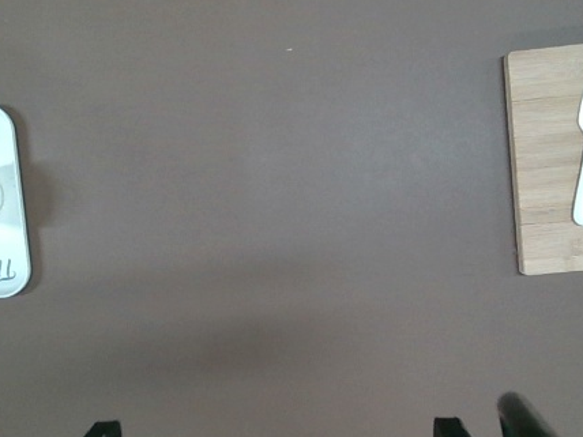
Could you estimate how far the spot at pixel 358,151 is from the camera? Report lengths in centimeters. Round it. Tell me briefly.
The distance from the camera to the spot at pixel 358,151 is 58cm.

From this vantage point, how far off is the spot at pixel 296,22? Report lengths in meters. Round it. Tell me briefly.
The spot at pixel 296,22 is at a depth of 0.58m.

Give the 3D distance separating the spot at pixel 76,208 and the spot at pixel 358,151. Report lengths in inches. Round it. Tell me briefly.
The Euclidean distance from the spot at pixel 76,208 to the spot at pixel 358,151 measures 13in.

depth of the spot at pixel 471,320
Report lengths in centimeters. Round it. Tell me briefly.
From the lens, the spot at pixel 471,320 is about 57cm away.

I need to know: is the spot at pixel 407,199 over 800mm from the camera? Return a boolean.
False

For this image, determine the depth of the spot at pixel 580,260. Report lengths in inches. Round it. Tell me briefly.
From the lens, the spot at pixel 580,260 is about 22in away.

